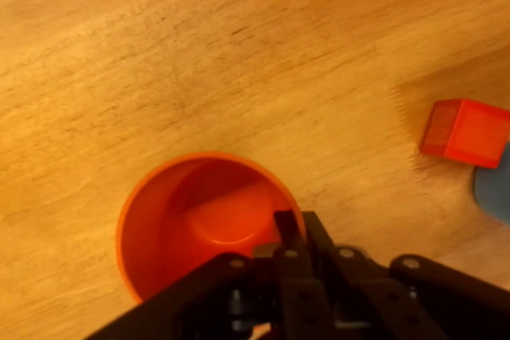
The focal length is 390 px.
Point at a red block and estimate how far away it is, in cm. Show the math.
Location: (470, 125)
Edge pixels: (459, 160), (475, 101)
Size in pixels = √((475 − 459)² + (160 − 101)²) = 61 px
True size ≈ 3.7 cm
Distance = focal length × true size ÷ size in pixels = 390 × 3.7 ÷ 61 = 23.7 cm
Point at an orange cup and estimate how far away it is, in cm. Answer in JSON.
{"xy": [202, 205], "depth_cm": 23.4}
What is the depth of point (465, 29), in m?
0.257
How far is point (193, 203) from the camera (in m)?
0.234
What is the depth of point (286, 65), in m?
0.255
